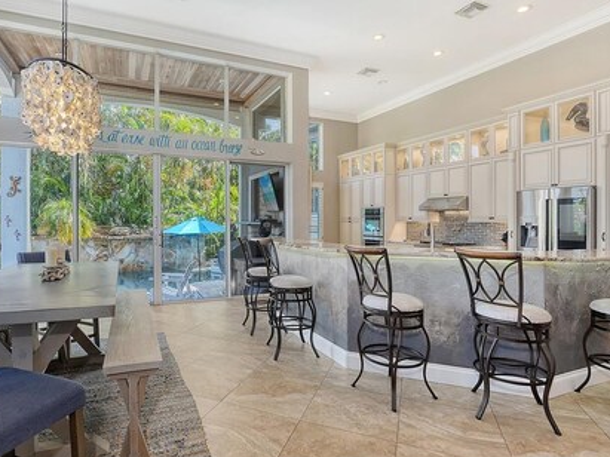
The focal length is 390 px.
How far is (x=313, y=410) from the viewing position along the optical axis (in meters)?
2.65

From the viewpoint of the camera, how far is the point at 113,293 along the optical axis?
2188 millimetres

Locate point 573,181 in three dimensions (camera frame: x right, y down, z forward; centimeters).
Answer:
(310, -55, 489)

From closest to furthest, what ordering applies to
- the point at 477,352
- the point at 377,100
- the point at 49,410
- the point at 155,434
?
the point at 49,410
the point at 155,434
the point at 477,352
the point at 377,100

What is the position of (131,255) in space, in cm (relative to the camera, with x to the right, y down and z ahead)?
(-252, 40, 535)

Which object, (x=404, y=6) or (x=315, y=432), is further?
(x=404, y=6)

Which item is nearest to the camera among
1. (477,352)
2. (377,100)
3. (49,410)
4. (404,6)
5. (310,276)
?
(49,410)

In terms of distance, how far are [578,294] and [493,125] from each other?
3.60 m

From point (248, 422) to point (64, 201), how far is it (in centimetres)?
406

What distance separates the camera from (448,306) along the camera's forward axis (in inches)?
126

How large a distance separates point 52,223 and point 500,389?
5.23 m

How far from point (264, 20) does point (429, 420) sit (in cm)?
486

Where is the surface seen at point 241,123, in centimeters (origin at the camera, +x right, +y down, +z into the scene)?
(-105, -169, 612)

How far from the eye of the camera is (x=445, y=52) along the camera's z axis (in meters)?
6.21

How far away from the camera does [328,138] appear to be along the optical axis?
30.0 ft

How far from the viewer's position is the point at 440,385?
10.4ft

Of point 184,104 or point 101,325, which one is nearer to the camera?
point 101,325

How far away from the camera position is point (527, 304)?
2.78 m

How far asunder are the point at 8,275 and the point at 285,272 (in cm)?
280

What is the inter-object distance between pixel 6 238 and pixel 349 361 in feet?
14.9

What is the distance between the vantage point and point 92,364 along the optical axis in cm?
324

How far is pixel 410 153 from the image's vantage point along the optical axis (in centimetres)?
751

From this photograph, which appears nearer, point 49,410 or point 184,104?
point 49,410
